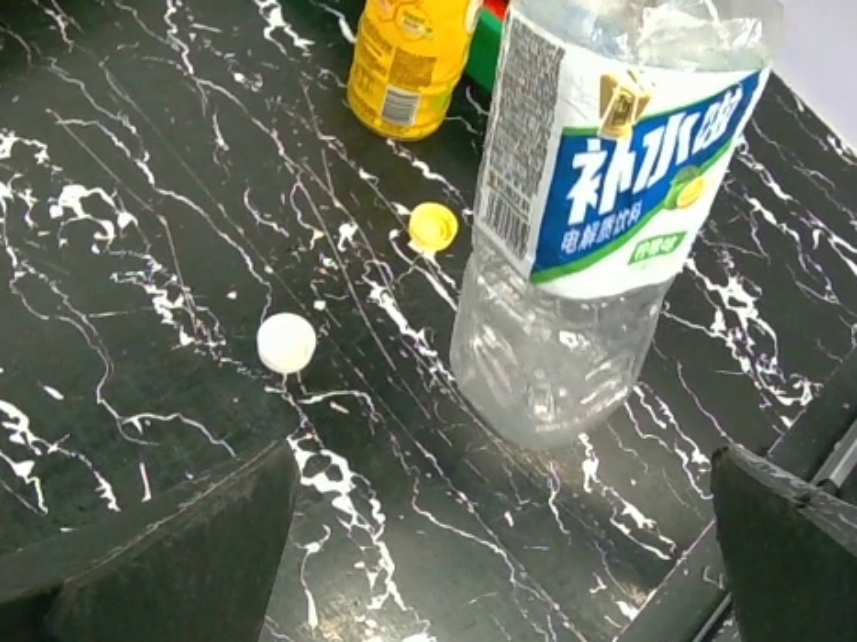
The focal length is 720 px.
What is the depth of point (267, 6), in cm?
50.0
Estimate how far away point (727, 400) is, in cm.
49.7
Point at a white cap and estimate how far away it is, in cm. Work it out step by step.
Location: (287, 340)
Endpoints: (287, 314), (287, 373)
Size in pixels = 373 - 314 = 59 px
True size ~ 3.3 cm
Depth = focal length * true size / size in pixels = 720 * 3.3 / 59 = 40.3 cm
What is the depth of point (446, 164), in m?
0.497
